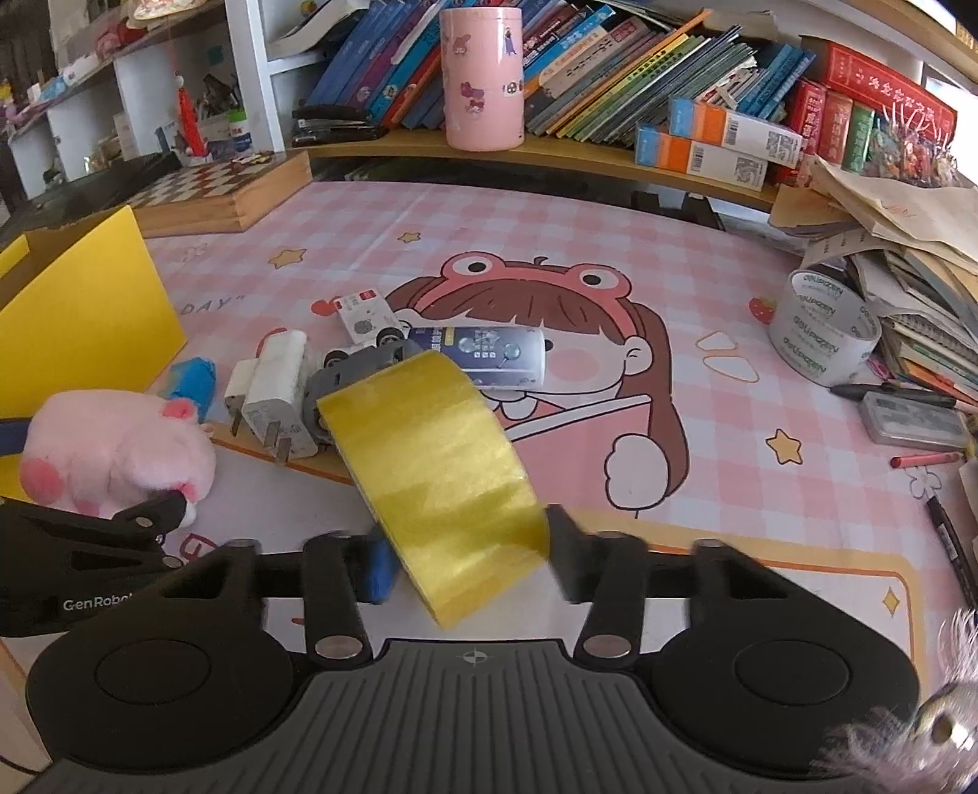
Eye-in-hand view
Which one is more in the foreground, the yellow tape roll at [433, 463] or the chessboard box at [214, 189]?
Closer: the yellow tape roll
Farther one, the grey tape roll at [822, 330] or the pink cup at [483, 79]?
The pink cup is more distant.
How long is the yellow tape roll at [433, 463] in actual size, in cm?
About 7.8 cm, I think.
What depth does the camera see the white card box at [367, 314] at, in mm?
Estimated at 274 mm.
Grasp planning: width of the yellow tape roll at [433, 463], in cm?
Roughly 4.2 cm.
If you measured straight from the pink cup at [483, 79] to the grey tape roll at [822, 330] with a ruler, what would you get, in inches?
Around 14.7 in, point to point.
